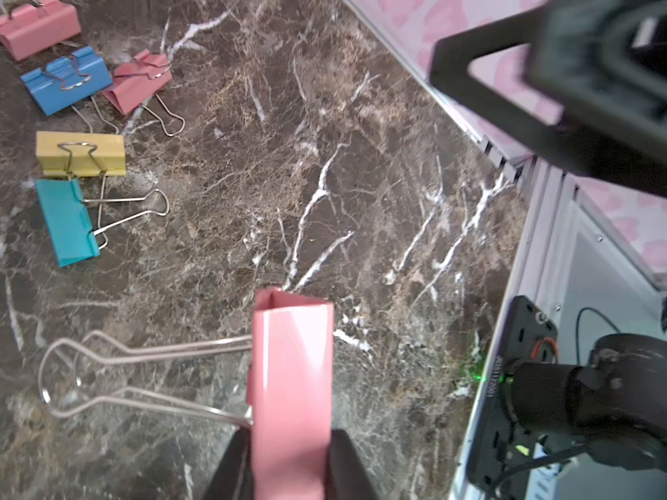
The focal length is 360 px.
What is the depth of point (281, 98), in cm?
33.8
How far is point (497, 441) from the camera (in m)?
0.350
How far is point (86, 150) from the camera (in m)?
0.234
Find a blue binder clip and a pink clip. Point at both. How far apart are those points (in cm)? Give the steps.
Blue binder clip: pixel (74, 77), depth ≈ 24.5 cm
Pink clip: pixel (31, 28), depth ≈ 24.3 cm
Difference in the image plane ≈ 4.1 cm
Depth difference = 24.5 - 24.3 = 0.2 cm
Straight-line distance = sqrt(difference in the image plane^2 + depth difference^2) = sqrt(4.1^2 + 0.2^2) = 4.1 cm
